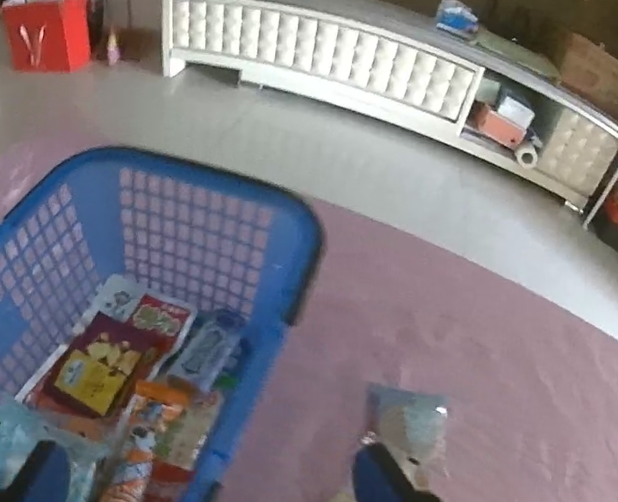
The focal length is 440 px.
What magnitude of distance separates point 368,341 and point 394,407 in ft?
0.232

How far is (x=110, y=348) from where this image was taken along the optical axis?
29.3 cm

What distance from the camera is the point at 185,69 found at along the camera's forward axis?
1.723 metres

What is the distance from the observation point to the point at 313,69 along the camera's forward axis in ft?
4.990

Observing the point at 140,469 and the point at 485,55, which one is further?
the point at 485,55

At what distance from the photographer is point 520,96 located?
1.411 metres

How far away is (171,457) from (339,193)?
3.626 feet

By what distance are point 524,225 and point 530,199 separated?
19.6 cm

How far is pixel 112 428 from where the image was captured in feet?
0.736

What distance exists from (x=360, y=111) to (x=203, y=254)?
1.404m

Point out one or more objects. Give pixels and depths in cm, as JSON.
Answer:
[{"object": "orange packet", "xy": [136, 459], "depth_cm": 21.7}, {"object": "blue plastic basket", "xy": [136, 159], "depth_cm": 27.6}, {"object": "pink cloth", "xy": [530, 403], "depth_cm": 35.9}]

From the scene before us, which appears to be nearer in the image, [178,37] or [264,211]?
[264,211]

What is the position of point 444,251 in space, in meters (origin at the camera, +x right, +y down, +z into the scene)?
(0.150, -0.003, 0.469)

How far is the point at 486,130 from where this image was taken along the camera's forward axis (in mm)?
1493

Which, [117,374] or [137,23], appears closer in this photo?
[117,374]

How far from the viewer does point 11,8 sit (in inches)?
54.52

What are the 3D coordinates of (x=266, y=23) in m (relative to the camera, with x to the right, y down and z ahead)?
(-0.108, -0.827, 1.429)

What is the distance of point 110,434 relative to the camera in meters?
0.220
